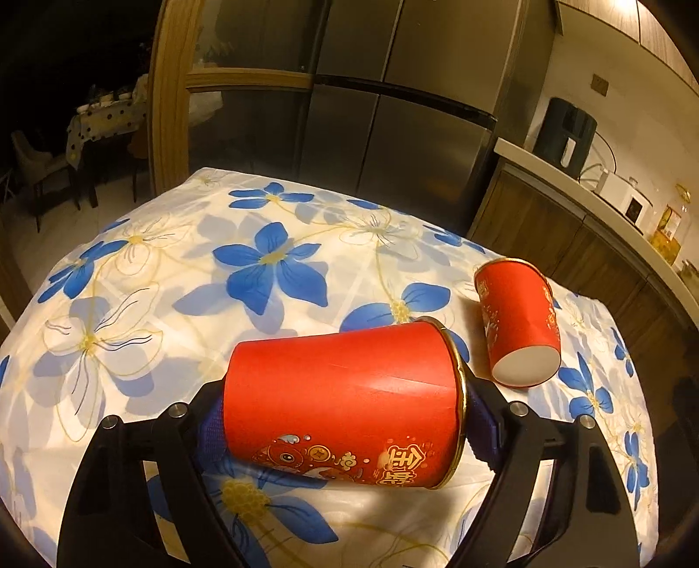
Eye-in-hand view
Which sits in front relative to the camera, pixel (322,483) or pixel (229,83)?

Pixel (322,483).

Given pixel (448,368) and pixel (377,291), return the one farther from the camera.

Pixel (377,291).

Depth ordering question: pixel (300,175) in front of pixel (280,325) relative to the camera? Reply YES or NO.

NO.

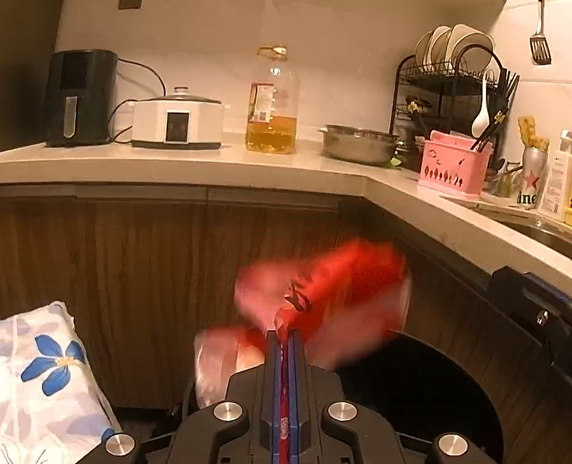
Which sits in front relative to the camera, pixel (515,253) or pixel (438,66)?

Pixel (515,253).

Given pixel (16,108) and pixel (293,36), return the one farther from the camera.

Pixel (293,36).

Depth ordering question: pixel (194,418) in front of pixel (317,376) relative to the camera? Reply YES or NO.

YES.

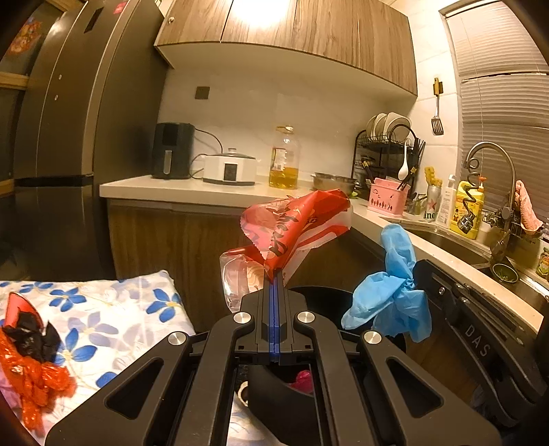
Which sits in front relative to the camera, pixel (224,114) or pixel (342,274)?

Pixel (342,274).

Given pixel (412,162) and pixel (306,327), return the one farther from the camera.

Pixel (412,162).

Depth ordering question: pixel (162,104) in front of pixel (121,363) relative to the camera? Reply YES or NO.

NO.

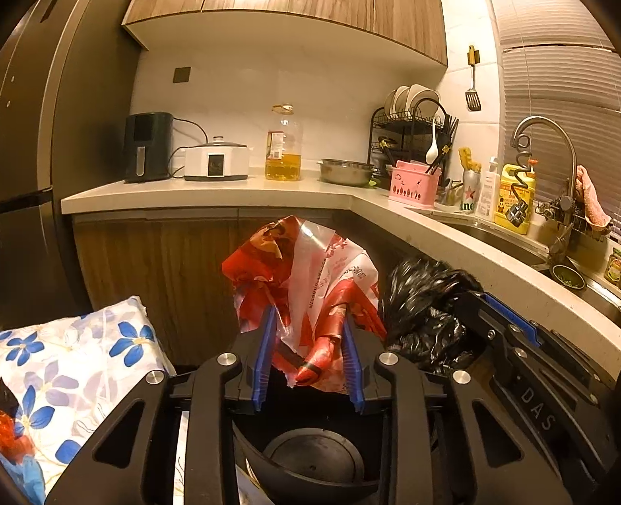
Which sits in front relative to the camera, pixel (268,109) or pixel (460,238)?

Pixel (460,238).

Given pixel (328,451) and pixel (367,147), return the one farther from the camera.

Pixel (367,147).

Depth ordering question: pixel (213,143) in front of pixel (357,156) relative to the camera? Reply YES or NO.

YES.

